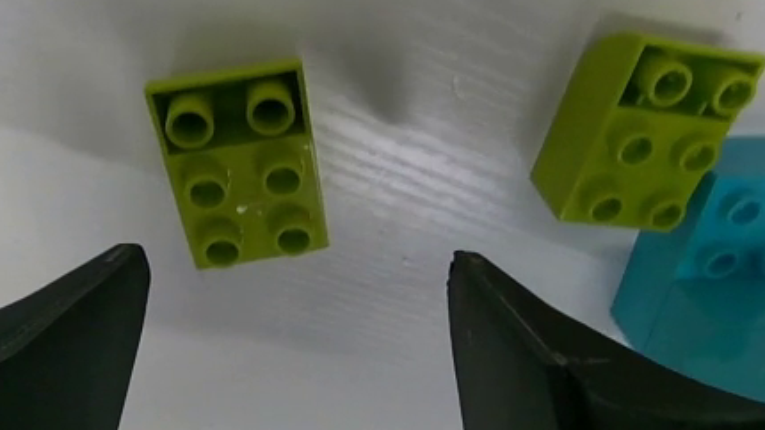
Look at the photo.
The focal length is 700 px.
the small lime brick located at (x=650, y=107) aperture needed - 36 millimeters
